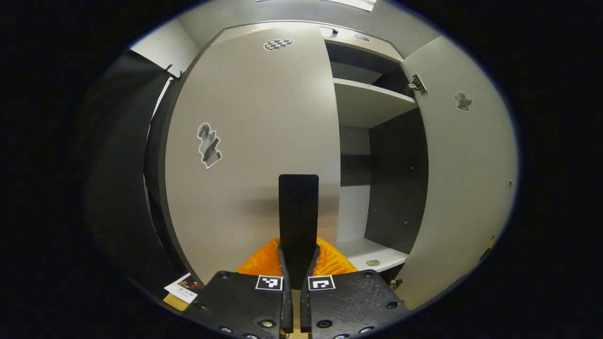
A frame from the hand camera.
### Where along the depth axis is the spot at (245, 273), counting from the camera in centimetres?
6.5 centimeters

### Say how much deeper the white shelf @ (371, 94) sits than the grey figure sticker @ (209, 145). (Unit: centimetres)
7.2 centimeters

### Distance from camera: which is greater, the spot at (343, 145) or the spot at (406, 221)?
The spot at (343, 145)

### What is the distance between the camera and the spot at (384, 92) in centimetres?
21.1 centimeters

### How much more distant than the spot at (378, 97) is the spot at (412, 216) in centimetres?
3.5 centimeters

